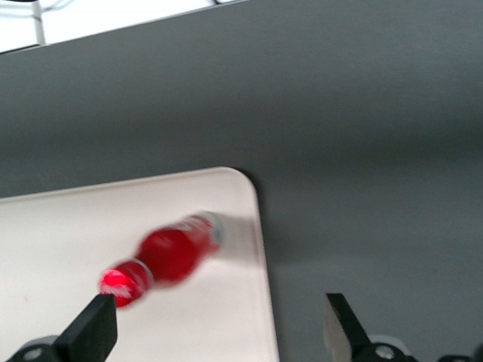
The side offset from the fingertips to the bottle works out to 0.042 meters to the left.
In the gripper's forward direction, the gap from the tips to the bottle measures 0.117 meters.
